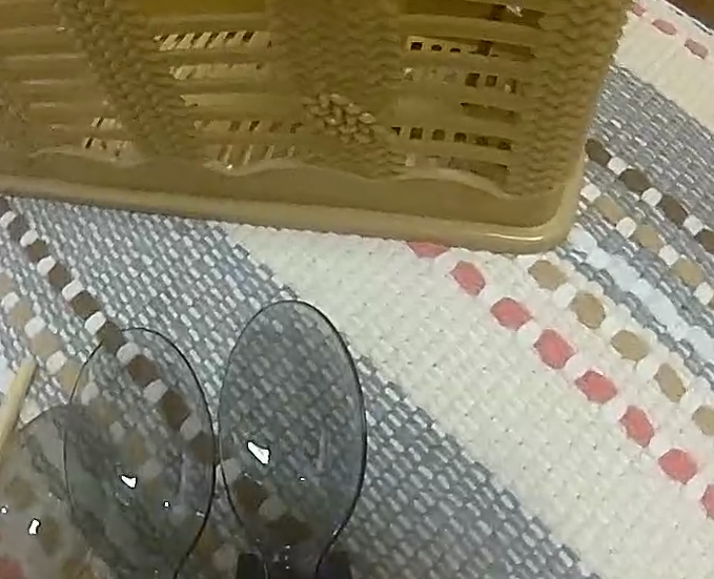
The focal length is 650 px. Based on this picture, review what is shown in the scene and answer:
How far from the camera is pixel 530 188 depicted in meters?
0.136

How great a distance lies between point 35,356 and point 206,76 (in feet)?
0.271

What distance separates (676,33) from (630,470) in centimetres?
15.0

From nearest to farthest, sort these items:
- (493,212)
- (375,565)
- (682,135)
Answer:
(375,565) → (493,212) → (682,135)

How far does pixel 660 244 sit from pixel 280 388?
0.330 feet

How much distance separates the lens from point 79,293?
155mm

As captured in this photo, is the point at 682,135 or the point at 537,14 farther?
the point at 682,135

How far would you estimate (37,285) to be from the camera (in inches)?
6.23

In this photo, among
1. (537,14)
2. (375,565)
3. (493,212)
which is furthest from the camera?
(493,212)

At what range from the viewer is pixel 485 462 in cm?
12.9

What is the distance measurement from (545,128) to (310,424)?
7.8 centimetres

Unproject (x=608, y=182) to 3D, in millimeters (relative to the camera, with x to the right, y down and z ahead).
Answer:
(66, -30, 161)

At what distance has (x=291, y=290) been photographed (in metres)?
0.151

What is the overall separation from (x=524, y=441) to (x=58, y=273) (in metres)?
0.123

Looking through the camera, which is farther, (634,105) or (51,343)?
(634,105)

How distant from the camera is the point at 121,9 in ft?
0.344

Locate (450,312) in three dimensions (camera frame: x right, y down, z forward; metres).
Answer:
(0.021, 0.005, 0.146)

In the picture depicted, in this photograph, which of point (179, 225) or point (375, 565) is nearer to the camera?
point (375, 565)

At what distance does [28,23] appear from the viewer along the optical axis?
10.9cm

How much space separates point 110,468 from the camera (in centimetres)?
13.3

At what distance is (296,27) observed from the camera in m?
0.106

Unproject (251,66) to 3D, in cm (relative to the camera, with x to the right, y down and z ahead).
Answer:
(-1.9, -4.3, 11.6)

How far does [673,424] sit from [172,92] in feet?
0.419
